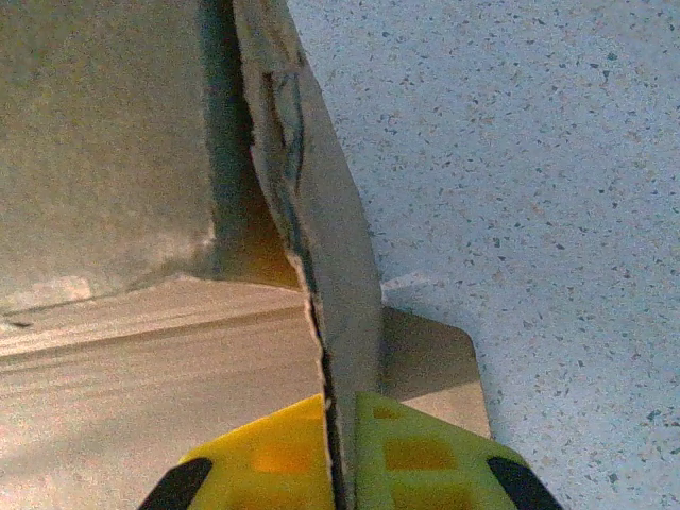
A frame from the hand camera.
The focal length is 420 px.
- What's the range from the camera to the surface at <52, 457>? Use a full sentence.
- From the viewpoint of this photo, the surface at <52, 457> is 8.3 in away.
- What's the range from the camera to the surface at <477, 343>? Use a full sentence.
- From the viewpoint of this photo, the surface at <477, 343> is 7.5 in away.
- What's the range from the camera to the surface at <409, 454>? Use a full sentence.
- From the viewpoint of this photo, the surface at <409, 454> is 2.8 in away.
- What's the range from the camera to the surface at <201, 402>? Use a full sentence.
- From the viewpoint of this photo, the surface at <201, 402> is 8.0 in away.
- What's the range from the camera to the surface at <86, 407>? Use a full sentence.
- From the viewpoint of this photo, the surface at <86, 407> is 8.3 in away.
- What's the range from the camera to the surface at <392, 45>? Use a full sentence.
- From the viewpoint of this photo, the surface at <392, 45> is 8.4 in away.
